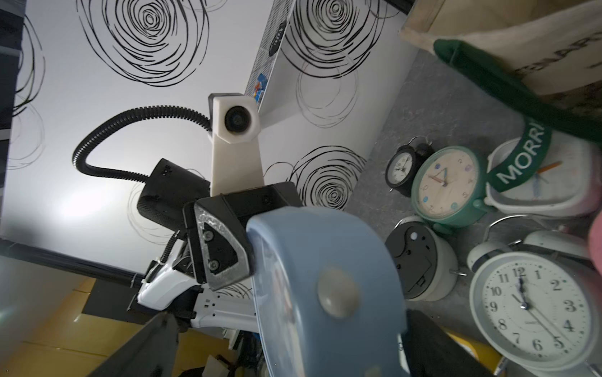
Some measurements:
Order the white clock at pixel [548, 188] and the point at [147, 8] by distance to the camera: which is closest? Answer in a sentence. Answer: Of the white clock at pixel [548, 188] and the point at [147, 8], the camera is closer to the white clock at pixel [548, 188].
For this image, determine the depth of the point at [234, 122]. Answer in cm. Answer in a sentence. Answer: The point at [234, 122] has a depth from the camera of 19.2 centimeters.
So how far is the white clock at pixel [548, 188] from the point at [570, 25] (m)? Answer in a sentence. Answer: The direct distance between the white clock at pixel [548, 188] and the point at [570, 25] works out to 0.198 meters.
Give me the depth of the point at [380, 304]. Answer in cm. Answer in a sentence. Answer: Along the camera's viewing axis, the point at [380, 304] is 8.2 centimeters out.
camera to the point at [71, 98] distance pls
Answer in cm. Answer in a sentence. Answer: The estimated depth of the point at [71, 98] from the camera is 61.1 centimeters.
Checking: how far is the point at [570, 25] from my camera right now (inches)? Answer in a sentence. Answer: In this image, the depth of the point at [570, 25] is roughly 5.9 inches.
